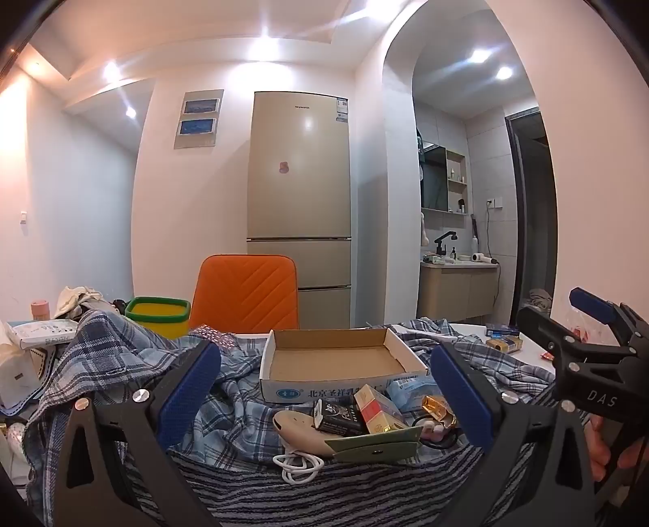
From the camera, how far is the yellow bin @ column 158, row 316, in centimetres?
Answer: 38.1cm.
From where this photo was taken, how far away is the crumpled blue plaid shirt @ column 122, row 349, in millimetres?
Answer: 142mm.
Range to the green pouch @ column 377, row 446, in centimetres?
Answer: 14.9cm.
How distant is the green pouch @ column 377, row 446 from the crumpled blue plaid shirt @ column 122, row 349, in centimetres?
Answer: 21.2cm.
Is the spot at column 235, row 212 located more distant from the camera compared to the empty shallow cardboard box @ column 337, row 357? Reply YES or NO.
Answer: YES.
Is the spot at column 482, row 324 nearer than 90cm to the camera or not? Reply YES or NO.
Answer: NO.
